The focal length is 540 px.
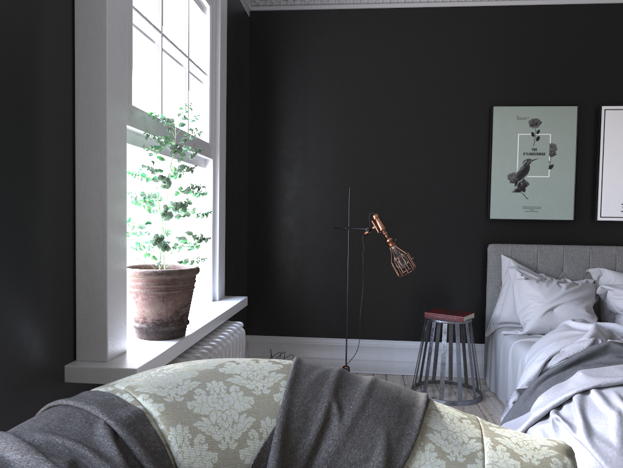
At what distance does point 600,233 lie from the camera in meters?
5.06

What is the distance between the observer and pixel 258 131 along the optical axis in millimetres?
5327

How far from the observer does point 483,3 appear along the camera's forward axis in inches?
198

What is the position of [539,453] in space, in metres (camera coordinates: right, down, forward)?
(0.55, 0.51, 1.31)

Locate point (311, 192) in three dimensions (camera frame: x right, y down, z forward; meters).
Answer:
(0.00, -0.52, 5.30)

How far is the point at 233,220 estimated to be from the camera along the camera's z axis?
4821 mm

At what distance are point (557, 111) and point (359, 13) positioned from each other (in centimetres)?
208

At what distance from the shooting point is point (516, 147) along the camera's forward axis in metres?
5.05

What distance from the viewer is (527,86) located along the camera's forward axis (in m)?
5.06

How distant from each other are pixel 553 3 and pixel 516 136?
1260mm

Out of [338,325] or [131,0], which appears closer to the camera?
[131,0]

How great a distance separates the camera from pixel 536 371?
11.2 feet

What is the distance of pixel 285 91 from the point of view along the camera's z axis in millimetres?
5282

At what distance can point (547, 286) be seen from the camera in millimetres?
4538

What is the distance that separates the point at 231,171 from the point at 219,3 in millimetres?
1410

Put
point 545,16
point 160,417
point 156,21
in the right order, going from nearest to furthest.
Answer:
point 160,417, point 156,21, point 545,16

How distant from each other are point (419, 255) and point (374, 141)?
119 centimetres

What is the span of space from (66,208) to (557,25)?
15.6ft

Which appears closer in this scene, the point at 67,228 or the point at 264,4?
the point at 67,228

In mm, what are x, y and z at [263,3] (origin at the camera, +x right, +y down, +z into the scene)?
(-464, -2340, 5236)

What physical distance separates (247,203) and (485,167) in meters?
2.32

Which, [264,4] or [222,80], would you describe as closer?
[222,80]

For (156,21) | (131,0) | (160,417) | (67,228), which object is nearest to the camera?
(160,417)
